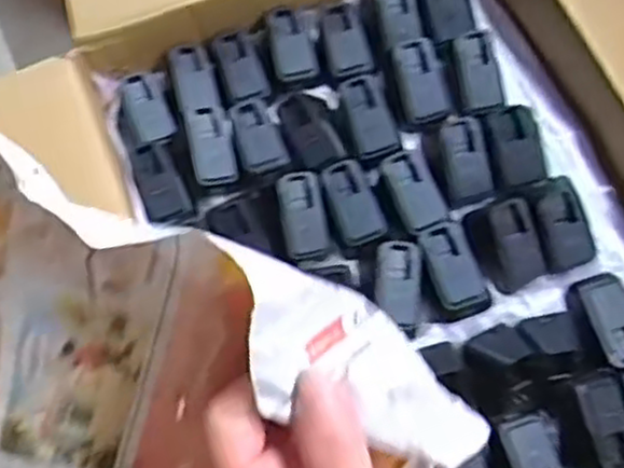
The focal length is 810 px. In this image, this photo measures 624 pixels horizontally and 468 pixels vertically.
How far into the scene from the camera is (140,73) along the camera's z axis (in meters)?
0.69

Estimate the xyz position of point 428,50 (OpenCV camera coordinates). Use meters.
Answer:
(0.090, -0.141, 0.641)

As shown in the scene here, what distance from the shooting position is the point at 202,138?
633 mm

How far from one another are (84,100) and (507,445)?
1.316 ft

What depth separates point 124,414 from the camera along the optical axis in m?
0.34

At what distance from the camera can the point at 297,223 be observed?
0.61 metres

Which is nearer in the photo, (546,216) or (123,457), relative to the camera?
(123,457)

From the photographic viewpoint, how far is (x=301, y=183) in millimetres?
606

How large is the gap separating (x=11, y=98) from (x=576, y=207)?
1.386 feet

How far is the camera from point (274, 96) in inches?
25.76

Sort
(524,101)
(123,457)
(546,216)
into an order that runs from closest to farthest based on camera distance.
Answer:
1. (123,457)
2. (546,216)
3. (524,101)

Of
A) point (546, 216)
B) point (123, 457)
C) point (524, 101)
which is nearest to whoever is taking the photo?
point (123, 457)

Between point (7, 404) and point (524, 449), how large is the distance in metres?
0.35

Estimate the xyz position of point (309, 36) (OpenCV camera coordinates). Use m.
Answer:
(-0.002, -0.163, 0.686)

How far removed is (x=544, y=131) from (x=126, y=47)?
1.119 feet

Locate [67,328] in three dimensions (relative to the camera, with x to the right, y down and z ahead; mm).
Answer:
(-99, 38, 321)

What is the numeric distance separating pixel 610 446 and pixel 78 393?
1.243 ft

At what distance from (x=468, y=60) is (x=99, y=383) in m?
0.42

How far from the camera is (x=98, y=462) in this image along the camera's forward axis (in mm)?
348

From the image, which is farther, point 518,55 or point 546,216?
point 518,55

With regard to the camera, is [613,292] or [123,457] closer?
[123,457]

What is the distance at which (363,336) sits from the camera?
288 millimetres

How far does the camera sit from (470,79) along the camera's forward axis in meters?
0.65
